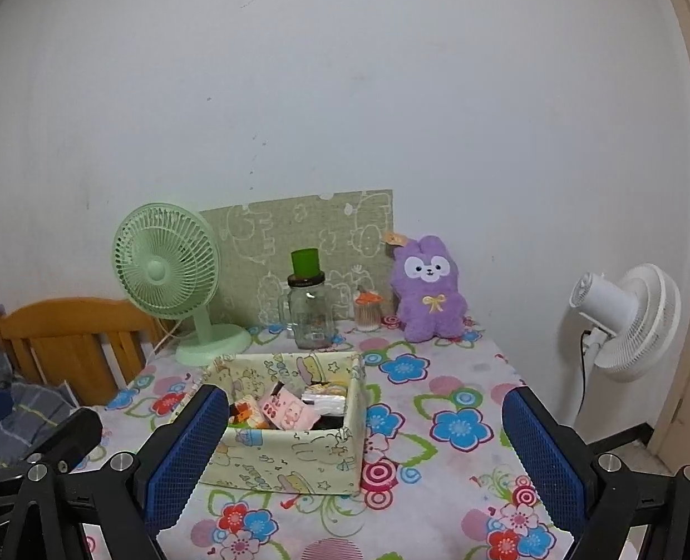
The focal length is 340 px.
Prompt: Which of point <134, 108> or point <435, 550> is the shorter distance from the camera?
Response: point <435, 550>

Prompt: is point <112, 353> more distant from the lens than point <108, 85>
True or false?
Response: true

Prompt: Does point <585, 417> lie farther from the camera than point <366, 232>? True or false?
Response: true

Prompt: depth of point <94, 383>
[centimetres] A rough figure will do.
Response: 83 cm

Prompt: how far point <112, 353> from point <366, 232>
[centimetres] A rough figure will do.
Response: 79 cm

